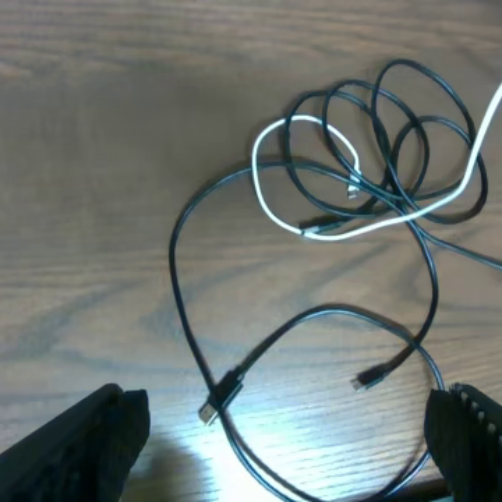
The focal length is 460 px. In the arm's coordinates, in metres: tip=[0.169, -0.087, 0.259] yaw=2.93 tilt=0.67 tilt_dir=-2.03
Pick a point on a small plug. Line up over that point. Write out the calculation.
Small plug: at (227, 388)
Spot straight below the gripper: (221, 359)
Offset right in the picture: about 0.006 m
Offset up in the picture: about -0.021 m
Picture right, in the arm's axes = (cos(yaw), sin(yaw)) = (cos(2.93), sin(2.93)) = (-0.978, 0.210)
Picture up, in the arm's axes = (-sin(yaw), cos(yaw)) = (-0.210, -0.978)
Move = offset right * picture right + offset up * picture up = 0.006 * (-0.978, 0.210) + (-0.021) * (-0.210, -0.978) = (-0.001, 0.022) m
Goal = tip + move = (0.169, -0.087) + (-0.001, 0.022) = (0.168, -0.065) m
Length of the move = sqrt((-0.001)^2 + 0.022^2) = 0.022 m
Already lined up (within 0.02 m)? 0.022 >= 0.02, so no
